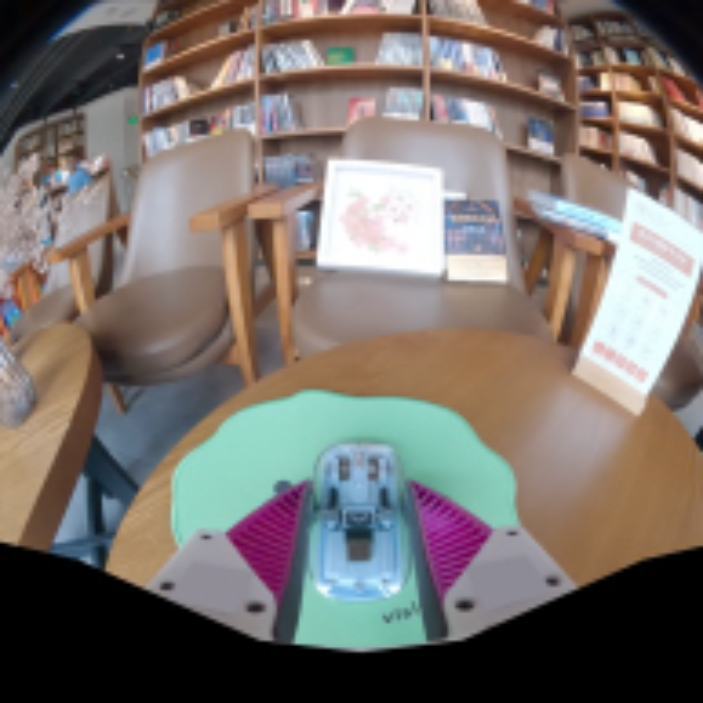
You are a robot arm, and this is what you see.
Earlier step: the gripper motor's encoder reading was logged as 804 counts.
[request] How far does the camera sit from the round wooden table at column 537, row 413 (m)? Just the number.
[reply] 0.255
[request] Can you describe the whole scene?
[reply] The view looks over a wooden table with a wavy-edged green mat, a see-through mouse between the gripper fingers and a standing sign to the right. Behind the table are brown padded chairs with wooden arms, one of them holding a white-framed picture and a book. Tall wooden shelves full of books fill the background.
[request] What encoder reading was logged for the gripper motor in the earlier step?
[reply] The logged encoder reading was 804 counts.
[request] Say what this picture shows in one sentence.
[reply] A gripper with magenta fingers is positioned around a clear computer mouse on a mint green mat, on a wooden table in a room with chairs and bookshelves.
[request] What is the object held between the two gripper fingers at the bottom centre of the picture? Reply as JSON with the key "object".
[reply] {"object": "transparent computer mouse"}
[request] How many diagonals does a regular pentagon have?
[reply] A regular pentagon has five diagonals.
